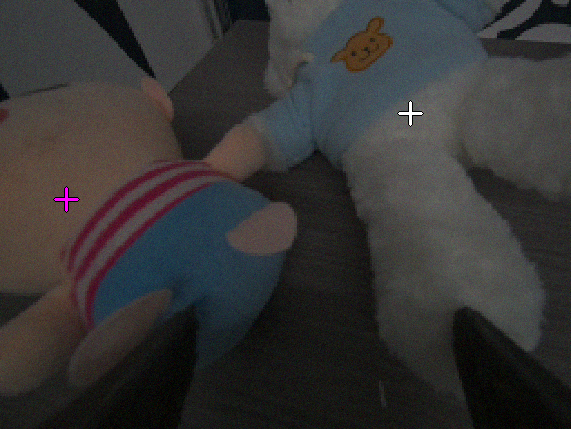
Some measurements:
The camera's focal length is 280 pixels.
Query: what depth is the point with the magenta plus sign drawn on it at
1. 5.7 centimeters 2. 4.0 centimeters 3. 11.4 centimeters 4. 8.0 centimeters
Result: 3
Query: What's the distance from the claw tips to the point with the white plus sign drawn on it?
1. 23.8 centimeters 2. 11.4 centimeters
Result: 2
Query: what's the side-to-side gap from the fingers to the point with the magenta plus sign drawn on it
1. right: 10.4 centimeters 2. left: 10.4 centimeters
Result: 2
